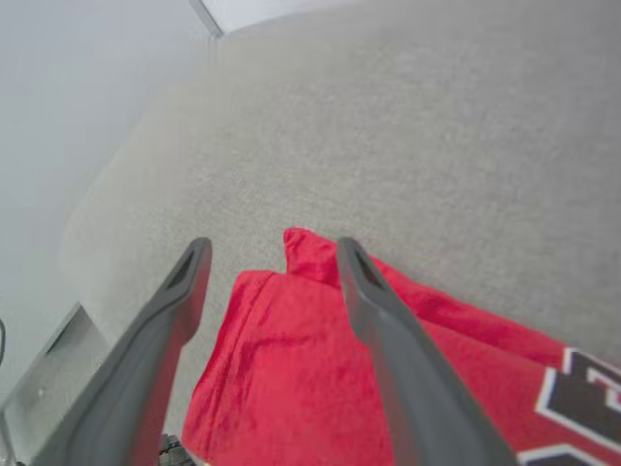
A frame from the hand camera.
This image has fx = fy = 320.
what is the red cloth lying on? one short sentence The red cloth is lying on a grey surface.
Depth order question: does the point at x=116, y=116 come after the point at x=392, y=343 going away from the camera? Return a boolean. True
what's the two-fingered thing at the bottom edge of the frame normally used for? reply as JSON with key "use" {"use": "grasping and holding objects"}
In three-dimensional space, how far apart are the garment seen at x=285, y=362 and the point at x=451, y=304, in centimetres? ~8.6 centimetres
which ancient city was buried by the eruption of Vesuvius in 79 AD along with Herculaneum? Pompeii
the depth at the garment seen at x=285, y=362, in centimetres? The garment seen at x=285, y=362 sits about 15.9 centimetres away.
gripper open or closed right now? open, fingers apart
